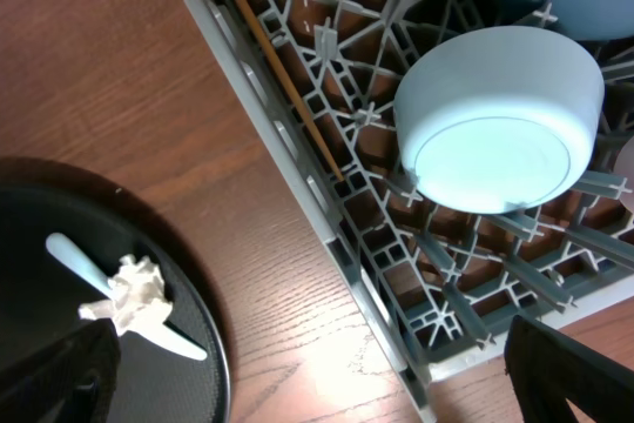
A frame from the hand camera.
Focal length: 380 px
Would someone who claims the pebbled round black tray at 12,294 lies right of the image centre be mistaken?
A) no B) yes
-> B)
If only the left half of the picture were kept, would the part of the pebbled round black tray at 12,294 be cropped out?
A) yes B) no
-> B)
